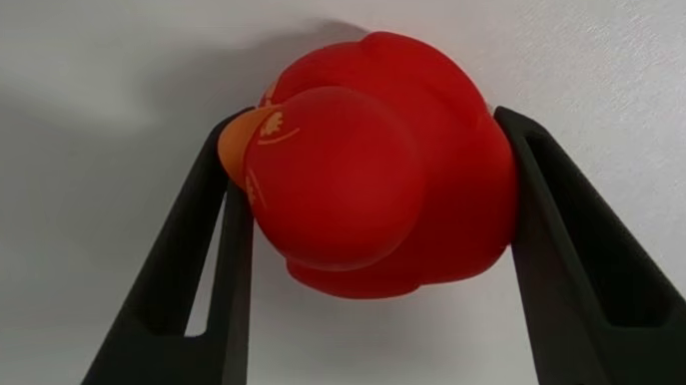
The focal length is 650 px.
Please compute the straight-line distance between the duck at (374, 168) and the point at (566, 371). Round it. My estimate is 4 centimeters.
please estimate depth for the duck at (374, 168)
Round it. I'd say 10 centimeters.
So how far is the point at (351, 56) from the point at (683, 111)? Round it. About 7 centimeters apart.
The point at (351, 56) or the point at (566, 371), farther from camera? The point at (351, 56) is the more distant one.
